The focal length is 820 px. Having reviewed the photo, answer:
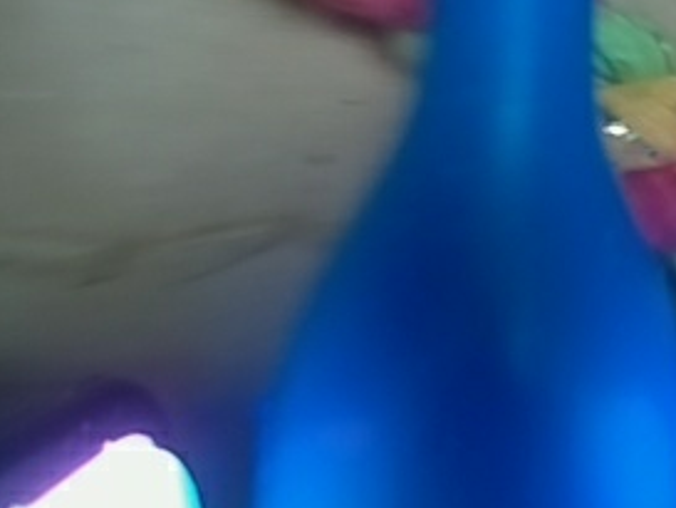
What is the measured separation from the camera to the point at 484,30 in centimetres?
6.4

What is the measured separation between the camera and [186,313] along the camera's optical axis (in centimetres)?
8.2

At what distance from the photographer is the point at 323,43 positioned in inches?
3.09

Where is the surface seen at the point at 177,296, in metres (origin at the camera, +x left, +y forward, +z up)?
(0.015, 0.082, -0.004)

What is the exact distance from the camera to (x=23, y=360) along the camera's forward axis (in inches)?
3.27

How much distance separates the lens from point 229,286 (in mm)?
81

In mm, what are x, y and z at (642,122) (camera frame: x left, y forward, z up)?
(-27, 70, 11)

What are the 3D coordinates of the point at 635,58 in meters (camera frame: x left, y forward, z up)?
(-0.026, 0.070, 0.017)

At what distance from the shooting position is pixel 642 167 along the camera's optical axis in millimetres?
70

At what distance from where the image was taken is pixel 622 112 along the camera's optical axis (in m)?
0.070

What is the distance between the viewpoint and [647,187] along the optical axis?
0.230 feet

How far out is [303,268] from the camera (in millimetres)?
81
